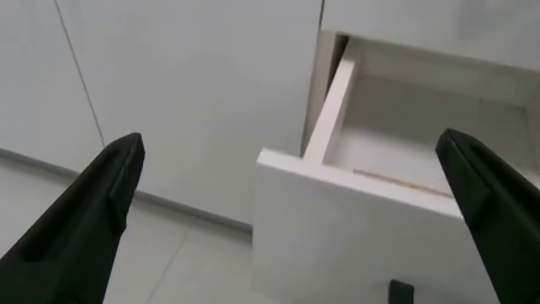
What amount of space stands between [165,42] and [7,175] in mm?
634

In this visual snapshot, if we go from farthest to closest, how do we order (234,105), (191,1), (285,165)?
(234,105) → (191,1) → (285,165)

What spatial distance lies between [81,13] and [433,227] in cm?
53.8

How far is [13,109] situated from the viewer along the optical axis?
0.74m

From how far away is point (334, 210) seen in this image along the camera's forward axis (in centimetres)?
31.9

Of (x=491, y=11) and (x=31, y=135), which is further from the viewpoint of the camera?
(x=31, y=135)

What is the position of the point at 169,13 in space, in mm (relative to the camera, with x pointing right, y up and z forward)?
(-132, 181, 519)

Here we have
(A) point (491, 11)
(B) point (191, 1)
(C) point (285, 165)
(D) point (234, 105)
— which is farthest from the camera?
(D) point (234, 105)

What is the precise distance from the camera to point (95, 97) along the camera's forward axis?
0.66 meters

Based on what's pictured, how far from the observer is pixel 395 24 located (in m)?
0.45

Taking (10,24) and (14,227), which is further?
(14,227)

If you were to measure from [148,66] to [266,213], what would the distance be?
1.132 ft

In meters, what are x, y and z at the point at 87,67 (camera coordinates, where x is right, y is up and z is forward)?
(-0.289, 0.133, 0.620)

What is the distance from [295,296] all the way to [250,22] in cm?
33.1

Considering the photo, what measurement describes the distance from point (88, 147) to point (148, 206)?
0.20 meters

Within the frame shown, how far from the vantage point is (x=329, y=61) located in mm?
501

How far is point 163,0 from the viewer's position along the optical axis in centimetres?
51.1

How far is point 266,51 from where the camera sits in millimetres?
512

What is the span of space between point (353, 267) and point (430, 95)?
0.42 meters

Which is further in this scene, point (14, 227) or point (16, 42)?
point (14, 227)

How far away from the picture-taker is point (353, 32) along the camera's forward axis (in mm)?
466

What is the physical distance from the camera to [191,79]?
1.880 feet

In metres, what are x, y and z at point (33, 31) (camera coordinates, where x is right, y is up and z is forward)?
(-0.367, 0.187, 0.609)
